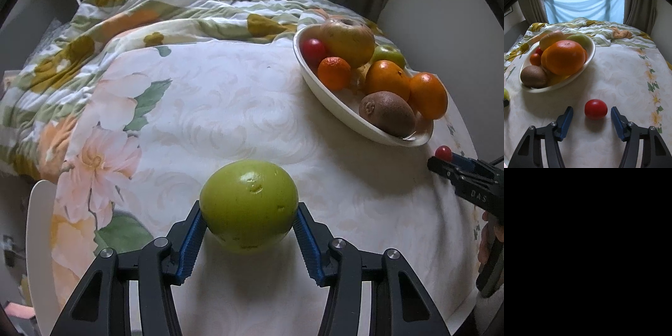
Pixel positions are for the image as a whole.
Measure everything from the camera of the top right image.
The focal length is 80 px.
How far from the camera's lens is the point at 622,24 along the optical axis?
0.76 meters

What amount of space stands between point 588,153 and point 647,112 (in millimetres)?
124

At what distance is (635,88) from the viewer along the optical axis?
0.13 meters

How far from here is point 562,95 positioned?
0.14 metres

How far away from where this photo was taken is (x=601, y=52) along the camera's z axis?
0.19 metres

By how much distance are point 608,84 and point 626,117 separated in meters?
0.07

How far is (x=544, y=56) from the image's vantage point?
129mm

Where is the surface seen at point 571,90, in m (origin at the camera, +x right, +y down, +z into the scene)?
(-0.030, 0.012, 0.144)

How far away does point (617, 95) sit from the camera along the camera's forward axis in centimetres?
13.2

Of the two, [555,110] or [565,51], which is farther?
[555,110]

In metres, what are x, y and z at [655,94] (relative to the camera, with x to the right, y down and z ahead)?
(0.140, 0.021, 0.122)

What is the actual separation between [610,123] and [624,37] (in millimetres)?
732

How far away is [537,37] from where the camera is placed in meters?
0.62

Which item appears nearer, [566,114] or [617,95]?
[566,114]

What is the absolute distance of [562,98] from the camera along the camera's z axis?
0.14 metres

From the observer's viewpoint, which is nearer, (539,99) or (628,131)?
(628,131)

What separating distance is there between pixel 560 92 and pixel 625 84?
0.411ft

